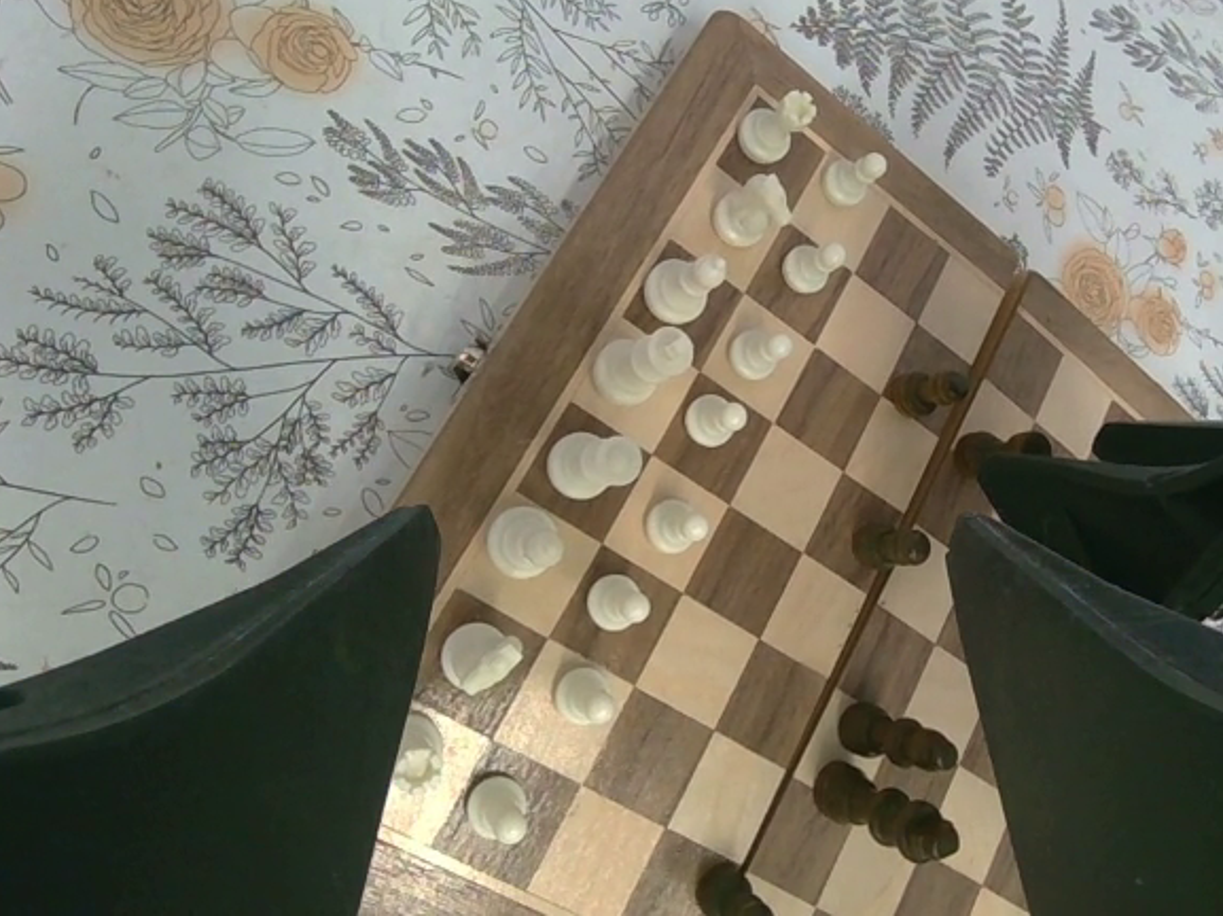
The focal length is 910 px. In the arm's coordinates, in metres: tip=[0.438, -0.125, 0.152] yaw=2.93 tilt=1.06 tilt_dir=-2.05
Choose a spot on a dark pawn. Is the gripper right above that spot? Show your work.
Dark pawn: pixel (872, 734)
Where the gripper would land: (534, 532)
Offset right in the picture ≈ 0.111 m
Offset up in the picture ≈ -0.063 m
Picture right, in the arm's axes = (cos(yaw), sin(yaw)) = (cos(2.93), sin(2.93)) = (-0.978, 0.210)
Picture up, in the arm's axes = (-sin(yaw), cos(yaw)) = (-0.210, -0.978)
Move = offset right · picture right + offset up · picture up = 0.111 · (-0.978, 0.210) + (-0.063) · (-0.210, -0.978) = (-0.095, 0.085) m
Target = tip + move = (0.438, -0.125) + (-0.095, 0.085) = (0.343, -0.040) m
Length of the move = √((-0.095)² + 0.085²) = 0.127 m
Lined up (within 0.02 m)? 0.127 ≥ 0.02, so no
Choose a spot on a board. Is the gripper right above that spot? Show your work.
Board: pixel (783, 630)
Where the gripper would land: (534, 532)
Offset right in the picture ≈ 0.084 m
Offset up in the picture ≈ -0.031 m
Picture right, in the arm's axes = (cos(yaw), sin(yaw)) = (cos(2.93), sin(2.93)) = (-0.978, 0.210)
Picture up, in the arm's axes = (-sin(yaw), cos(yaw)) = (-0.210, -0.978)
Move = offset right · picture right + offset up · picture up = 0.084 · (-0.978, 0.210) + (-0.031) · (-0.210, -0.978) = (-0.076, 0.048) m
Target = tip + move = (0.438, -0.125) + (-0.076, 0.048) = (0.362, -0.077) m
Length of the move = √((-0.076)² + 0.048²) = 0.090 m
Lined up (within 0.02 m)? 0.090 ≥ 0.02, so no
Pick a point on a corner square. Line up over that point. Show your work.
Corner square: pixel (901, 263)
Where the gripper would land: (534, 532)
Offset right in the picture ≈ 0.131 m
Offset up in the picture ≈ 0.094 m
Picture right, in the arm's axes = (cos(yaw), sin(yaw)) = (cos(2.93), sin(2.93)) = (-0.978, 0.210)
Picture up, in the arm's axes = (-sin(yaw), cos(yaw)) = (-0.210, -0.978)
Move = offset right · picture right + offset up · picture up = 0.131 · (-0.978, 0.210) + 0.094 · (-0.210, -0.978) = (-0.148, -0.064) m
Target = tip + move = (0.438, -0.125) + (-0.148, -0.064) = (0.290, -0.189) m
Length of the move = √((-0.148)² + (-0.064)²) = 0.161 m
Lined up before moving (within 0.02 m)? 0.161 ≥ 0.02, so no
